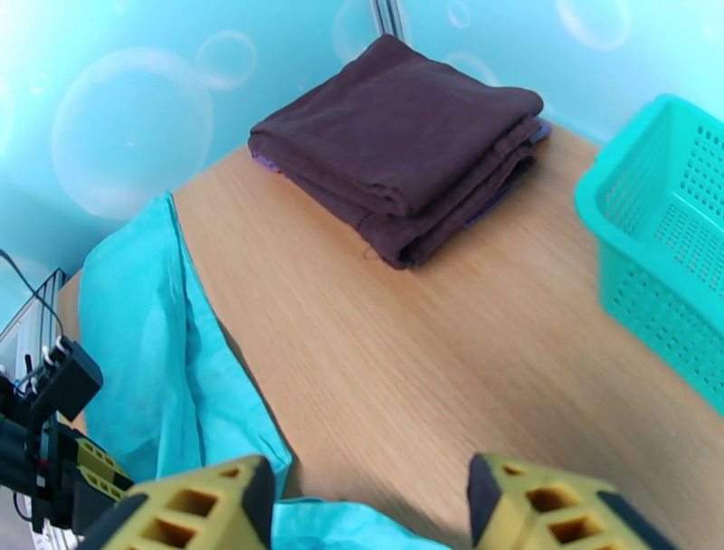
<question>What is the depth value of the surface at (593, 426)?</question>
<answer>0.21 m</answer>
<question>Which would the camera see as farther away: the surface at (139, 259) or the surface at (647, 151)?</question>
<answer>the surface at (139, 259)</answer>
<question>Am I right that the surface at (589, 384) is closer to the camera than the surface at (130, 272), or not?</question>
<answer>yes</answer>
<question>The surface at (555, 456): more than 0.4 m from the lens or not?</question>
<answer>no</answer>
